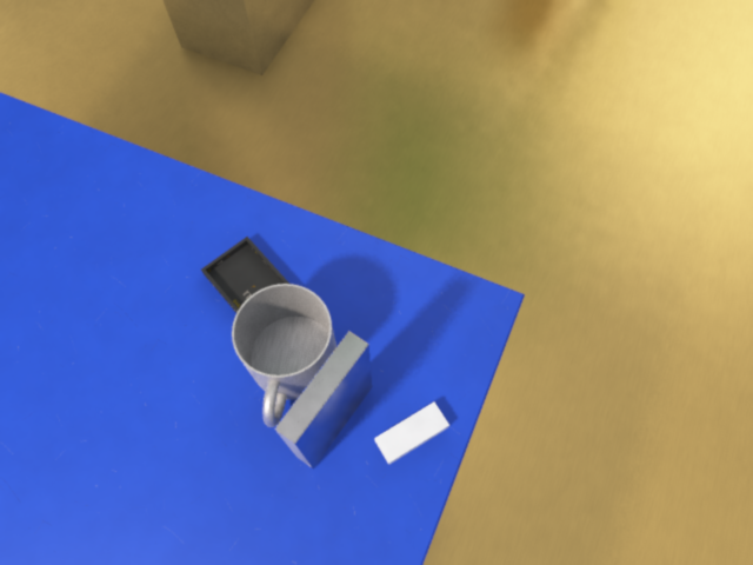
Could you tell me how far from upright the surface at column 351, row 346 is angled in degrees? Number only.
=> 90
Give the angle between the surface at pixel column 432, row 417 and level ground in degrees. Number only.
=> 0
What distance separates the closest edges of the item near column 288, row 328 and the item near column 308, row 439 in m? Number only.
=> 0.018
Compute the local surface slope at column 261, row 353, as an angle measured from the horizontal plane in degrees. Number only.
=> 0
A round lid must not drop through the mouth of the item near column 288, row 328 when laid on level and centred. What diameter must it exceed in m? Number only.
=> 0.080
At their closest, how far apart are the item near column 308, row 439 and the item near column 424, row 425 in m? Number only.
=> 0.030
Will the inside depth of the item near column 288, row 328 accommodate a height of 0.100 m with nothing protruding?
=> no
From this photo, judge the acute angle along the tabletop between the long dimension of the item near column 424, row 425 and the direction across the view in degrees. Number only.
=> 31
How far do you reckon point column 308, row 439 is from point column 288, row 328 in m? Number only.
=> 0.154
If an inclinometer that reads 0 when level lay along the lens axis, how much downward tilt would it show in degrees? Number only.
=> 65
